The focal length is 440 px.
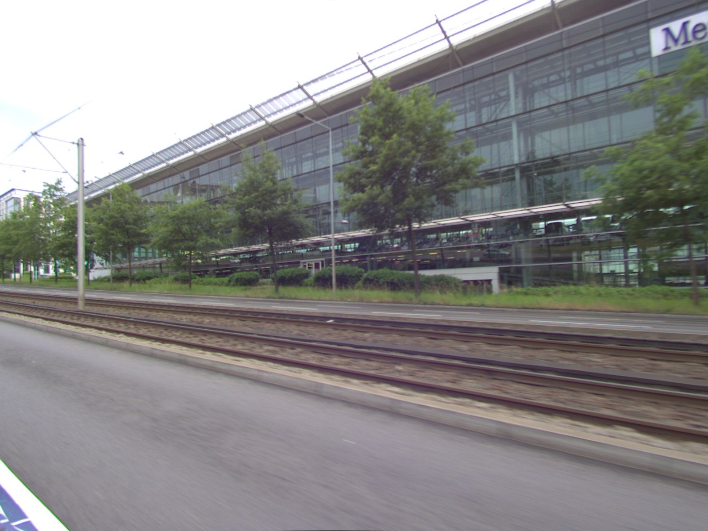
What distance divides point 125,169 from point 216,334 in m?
67.5

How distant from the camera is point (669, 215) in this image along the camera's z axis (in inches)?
685

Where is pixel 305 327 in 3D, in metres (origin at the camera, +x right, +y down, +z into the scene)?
(-1.28, 1.59, 11.56)

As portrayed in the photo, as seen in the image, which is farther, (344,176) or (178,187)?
(178,187)

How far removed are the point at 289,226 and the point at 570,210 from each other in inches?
789

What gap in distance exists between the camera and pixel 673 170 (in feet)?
52.5

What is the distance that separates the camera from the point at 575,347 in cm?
779

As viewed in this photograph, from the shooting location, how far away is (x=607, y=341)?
8823 mm

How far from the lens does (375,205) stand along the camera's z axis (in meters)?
23.1

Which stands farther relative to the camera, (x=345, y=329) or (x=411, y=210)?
(x=411, y=210)

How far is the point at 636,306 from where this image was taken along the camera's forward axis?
18.3 metres

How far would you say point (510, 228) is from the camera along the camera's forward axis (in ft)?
174

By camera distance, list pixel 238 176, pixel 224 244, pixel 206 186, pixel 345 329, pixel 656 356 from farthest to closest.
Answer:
1. pixel 206 186
2. pixel 224 244
3. pixel 238 176
4. pixel 345 329
5. pixel 656 356

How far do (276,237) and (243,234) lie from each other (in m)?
3.31

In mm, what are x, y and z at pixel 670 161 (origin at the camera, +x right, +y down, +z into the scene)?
(10766, -3447, 15531)

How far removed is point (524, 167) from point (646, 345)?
29733 mm

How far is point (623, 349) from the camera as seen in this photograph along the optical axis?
24.2 ft

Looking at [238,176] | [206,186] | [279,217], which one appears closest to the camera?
[279,217]

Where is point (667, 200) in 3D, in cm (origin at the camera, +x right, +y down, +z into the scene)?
(1165, -234, 1695)

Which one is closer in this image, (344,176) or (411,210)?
(411,210)

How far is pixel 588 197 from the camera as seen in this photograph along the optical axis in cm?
3153

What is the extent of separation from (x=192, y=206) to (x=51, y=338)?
29669 millimetres

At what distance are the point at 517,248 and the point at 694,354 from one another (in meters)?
47.0
